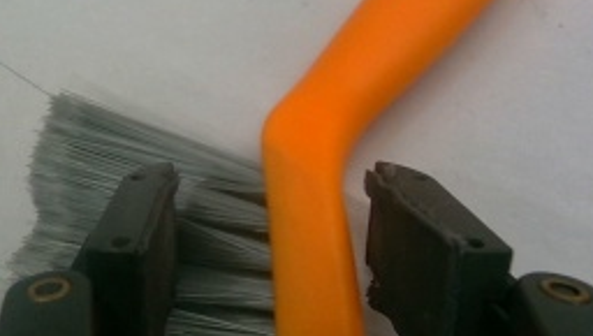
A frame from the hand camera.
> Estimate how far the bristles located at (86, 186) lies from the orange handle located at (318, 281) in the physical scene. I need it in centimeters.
Best guess: 7.4cm.
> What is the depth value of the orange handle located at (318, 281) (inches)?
The orange handle located at (318, 281) sits about 3.5in away.
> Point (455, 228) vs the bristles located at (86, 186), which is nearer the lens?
Point (455, 228), by the look of it.
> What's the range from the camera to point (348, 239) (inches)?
3.7in.
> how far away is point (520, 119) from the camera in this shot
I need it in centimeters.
Estimated at 12.7cm.
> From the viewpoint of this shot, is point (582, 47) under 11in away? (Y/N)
Y
